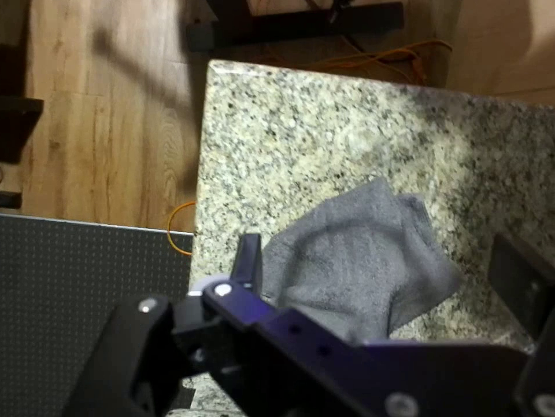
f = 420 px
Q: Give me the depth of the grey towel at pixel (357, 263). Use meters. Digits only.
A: 0.57
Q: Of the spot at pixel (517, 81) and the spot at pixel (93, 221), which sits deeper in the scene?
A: spot at pixel (93, 221)
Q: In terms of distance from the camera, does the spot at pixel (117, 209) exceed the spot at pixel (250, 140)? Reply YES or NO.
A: YES
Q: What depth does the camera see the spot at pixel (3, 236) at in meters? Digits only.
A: 1.52
